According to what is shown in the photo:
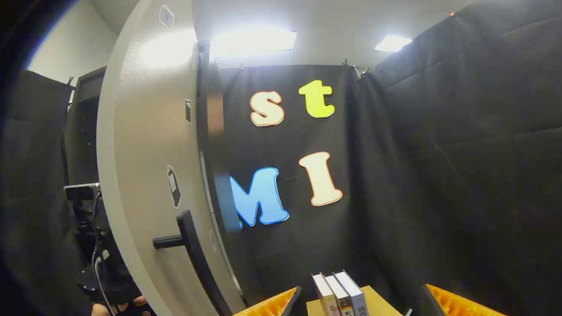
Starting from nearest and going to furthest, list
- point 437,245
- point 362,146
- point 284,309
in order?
point 284,309
point 437,245
point 362,146

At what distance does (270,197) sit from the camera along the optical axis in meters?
1.18

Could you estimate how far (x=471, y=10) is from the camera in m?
0.56

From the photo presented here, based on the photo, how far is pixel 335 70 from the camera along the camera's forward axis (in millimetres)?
1625

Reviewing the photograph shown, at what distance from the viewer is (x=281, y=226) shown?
113.9 centimetres

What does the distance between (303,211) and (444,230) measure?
681 mm

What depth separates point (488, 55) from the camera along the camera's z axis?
0.53 metres

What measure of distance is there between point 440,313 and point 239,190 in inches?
44.51

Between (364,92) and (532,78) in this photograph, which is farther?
(364,92)

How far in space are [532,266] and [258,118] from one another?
147.6cm

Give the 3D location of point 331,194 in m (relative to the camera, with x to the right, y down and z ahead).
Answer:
(0.265, 0.218, 1.246)

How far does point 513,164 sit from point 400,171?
1.999ft

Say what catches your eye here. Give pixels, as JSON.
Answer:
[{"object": "door", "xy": [144, 206]}]

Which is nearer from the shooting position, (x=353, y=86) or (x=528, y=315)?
(x=528, y=315)

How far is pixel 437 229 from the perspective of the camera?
0.82 m

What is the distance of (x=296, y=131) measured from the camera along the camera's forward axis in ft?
4.53

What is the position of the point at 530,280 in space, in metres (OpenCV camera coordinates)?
(0.746, 0.440, 0.355)

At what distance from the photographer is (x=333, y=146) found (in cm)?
136.6
